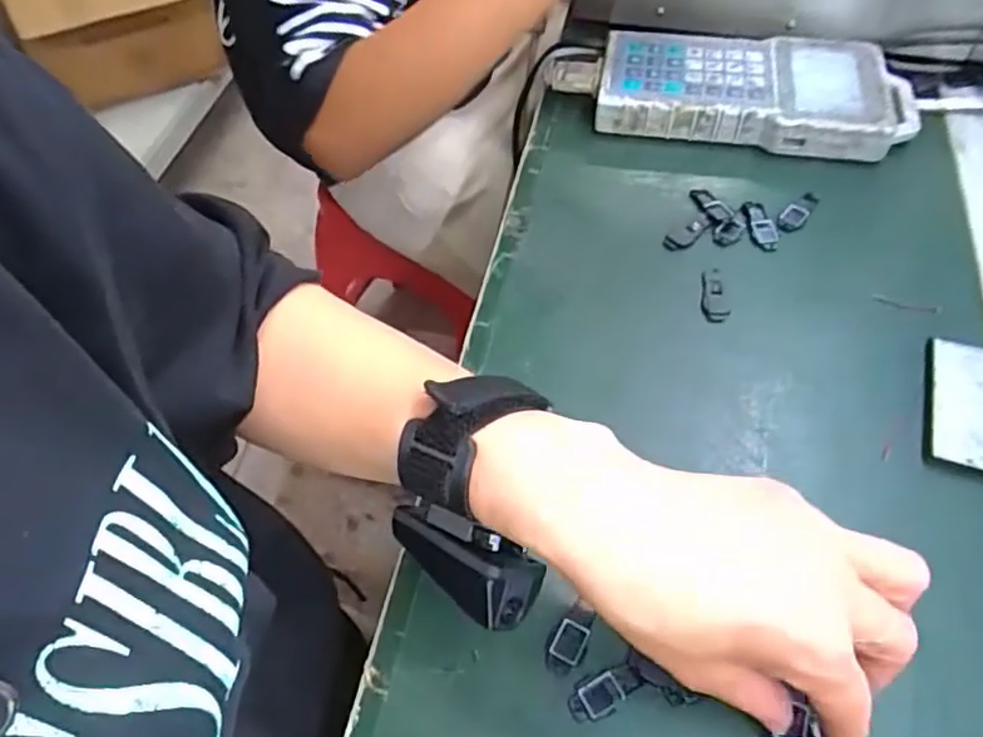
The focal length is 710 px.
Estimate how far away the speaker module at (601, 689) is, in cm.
31.1
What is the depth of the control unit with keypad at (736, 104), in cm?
53.6
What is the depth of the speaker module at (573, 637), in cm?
32.6
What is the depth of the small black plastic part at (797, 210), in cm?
48.1
